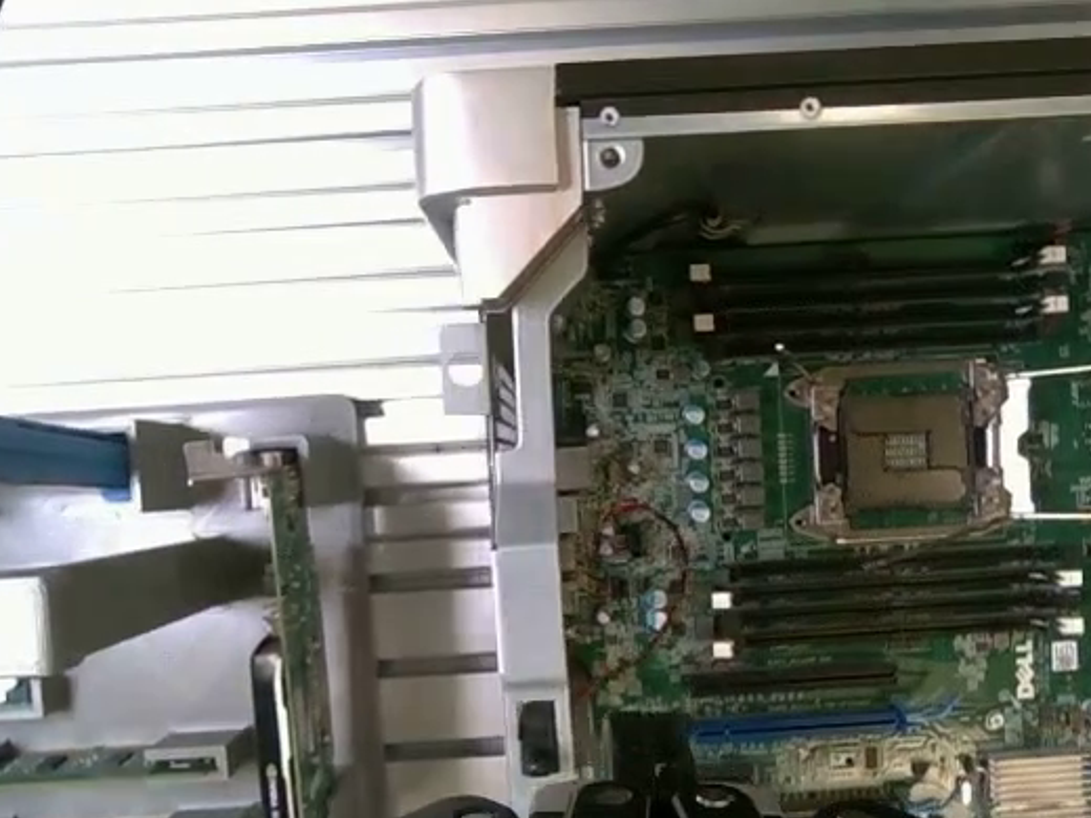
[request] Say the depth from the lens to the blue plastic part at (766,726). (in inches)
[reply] 14.2
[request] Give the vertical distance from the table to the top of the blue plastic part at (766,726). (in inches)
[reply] 0.8
